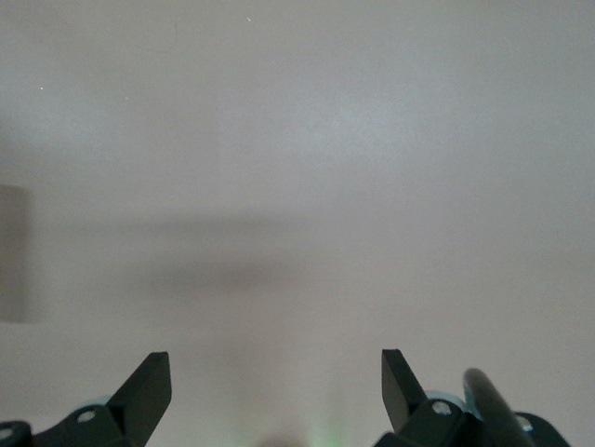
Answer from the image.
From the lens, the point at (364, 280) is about 66 cm away.
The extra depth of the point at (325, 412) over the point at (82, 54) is 11 cm.
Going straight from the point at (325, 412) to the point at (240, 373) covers 18 cm.
